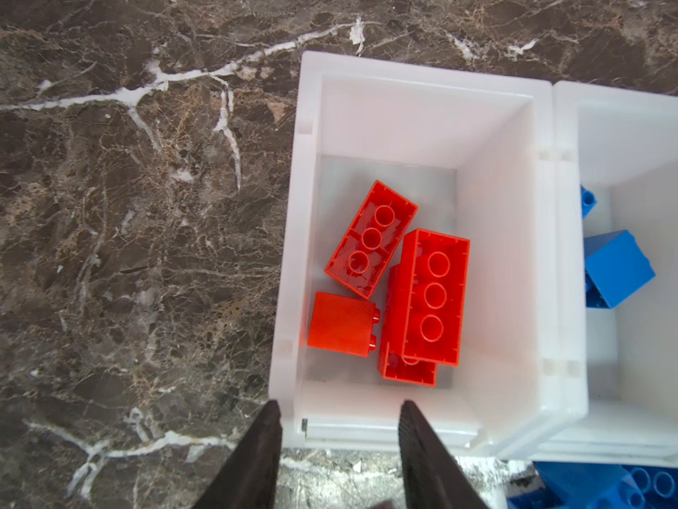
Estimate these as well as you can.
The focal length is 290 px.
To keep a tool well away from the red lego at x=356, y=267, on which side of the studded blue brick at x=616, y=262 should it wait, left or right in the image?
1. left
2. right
2
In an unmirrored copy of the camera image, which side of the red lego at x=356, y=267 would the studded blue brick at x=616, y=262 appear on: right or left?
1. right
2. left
1
